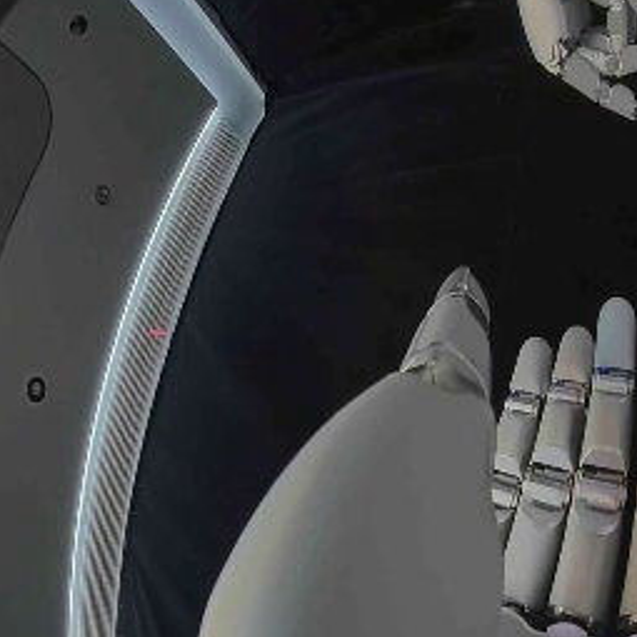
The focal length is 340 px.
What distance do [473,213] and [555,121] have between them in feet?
1.04

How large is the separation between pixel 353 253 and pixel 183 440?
0.69 m

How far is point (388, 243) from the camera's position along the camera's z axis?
0.83 meters

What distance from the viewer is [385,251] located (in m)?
0.82

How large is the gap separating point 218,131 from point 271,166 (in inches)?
15.02

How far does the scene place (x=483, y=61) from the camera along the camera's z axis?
0.93 m

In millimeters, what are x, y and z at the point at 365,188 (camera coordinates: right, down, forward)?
(123, -300, 966)

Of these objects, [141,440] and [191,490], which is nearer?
[191,490]

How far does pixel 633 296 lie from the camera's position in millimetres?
427

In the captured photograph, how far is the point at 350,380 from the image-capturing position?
2.405ft

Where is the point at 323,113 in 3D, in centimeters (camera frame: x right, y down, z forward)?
(-1.1, -65.7, 132.5)

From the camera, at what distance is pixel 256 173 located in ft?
4.72

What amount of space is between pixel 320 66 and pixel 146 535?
1.68 metres

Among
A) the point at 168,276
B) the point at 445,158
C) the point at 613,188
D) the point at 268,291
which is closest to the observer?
the point at 613,188

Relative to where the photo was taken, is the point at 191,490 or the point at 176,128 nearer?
the point at 191,490

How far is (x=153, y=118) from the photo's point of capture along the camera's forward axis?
1.34 meters

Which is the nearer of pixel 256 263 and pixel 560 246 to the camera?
pixel 560 246

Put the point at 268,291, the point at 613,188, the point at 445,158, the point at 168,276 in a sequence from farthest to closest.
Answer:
the point at 168,276 → the point at 268,291 → the point at 445,158 → the point at 613,188

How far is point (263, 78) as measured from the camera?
5.556ft

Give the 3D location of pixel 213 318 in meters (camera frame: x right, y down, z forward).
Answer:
(-0.360, -0.009, 1.178)

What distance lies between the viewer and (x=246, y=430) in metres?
0.88

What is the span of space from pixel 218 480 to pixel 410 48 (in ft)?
4.44

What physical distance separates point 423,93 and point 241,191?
0.79 metres
